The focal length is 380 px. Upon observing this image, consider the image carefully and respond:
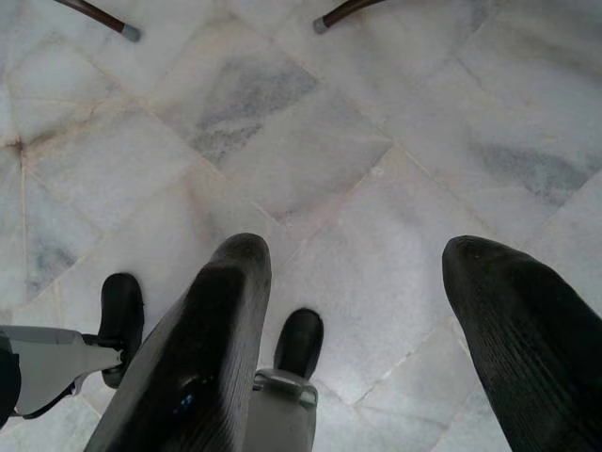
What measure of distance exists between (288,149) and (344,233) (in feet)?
0.61

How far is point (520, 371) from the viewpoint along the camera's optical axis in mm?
66

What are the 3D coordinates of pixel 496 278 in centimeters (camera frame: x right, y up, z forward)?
(3.8, -1.0, 7.4)

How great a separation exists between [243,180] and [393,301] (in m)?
0.34

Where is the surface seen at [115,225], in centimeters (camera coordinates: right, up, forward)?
(-34.7, -0.2, 70.5)

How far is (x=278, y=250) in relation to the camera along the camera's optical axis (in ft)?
2.21

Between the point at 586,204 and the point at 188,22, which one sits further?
the point at 188,22

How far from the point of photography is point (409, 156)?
2.211 ft

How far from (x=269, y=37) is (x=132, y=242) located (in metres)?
0.47

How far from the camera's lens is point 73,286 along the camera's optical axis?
27.45 inches

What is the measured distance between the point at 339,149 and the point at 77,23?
59.9 centimetres

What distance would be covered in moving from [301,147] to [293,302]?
0.914ft

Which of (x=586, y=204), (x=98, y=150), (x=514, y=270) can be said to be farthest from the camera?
(x=98, y=150)

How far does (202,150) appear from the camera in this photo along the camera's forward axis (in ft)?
2.33

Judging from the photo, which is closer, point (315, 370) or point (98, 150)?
point (315, 370)

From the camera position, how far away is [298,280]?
2.173ft

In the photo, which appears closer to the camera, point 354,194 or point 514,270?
point 514,270

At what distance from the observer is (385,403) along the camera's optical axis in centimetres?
62.6

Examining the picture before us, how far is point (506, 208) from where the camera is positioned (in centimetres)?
65.1

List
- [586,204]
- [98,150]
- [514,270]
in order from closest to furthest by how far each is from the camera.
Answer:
[514,270] → [586,204] → [98,150]

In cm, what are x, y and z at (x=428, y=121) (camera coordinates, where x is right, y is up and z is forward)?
(22.8, 18.4, 67.9)

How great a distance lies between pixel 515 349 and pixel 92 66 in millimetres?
891

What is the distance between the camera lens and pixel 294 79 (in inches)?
28.06
